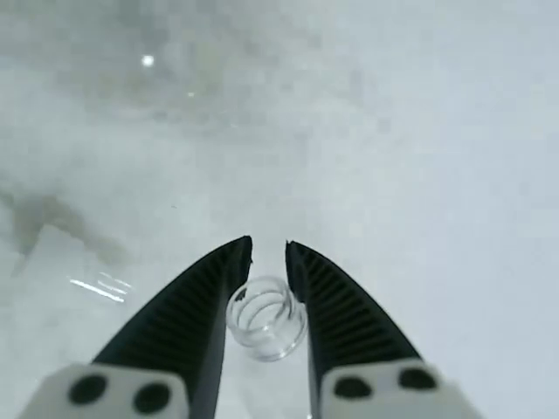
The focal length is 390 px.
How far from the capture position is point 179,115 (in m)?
0.161

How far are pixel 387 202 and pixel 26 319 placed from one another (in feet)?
0.572

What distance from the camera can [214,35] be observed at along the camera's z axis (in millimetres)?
154

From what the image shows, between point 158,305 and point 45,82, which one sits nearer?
point 158,305

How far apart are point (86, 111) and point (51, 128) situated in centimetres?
1.5

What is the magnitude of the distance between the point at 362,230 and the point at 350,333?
0.347 feet

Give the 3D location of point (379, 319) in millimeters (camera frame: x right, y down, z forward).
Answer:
(23, 28, 100)

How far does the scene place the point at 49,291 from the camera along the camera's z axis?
0.173 m

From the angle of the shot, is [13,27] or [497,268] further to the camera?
[497,268]

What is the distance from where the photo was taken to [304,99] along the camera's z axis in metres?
0.172

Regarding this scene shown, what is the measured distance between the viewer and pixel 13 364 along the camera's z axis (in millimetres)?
179

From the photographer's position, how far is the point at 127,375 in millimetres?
76

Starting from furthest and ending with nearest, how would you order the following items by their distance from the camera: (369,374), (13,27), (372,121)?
1. (372,121)
2. (13,27)
3. (369,374)

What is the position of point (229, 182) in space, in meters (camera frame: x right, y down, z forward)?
(-0.026, -0.012, 0.176)

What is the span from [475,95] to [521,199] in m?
0.069

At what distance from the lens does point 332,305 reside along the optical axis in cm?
10.6

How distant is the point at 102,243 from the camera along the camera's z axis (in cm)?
17.1

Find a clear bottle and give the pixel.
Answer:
[266, 319]
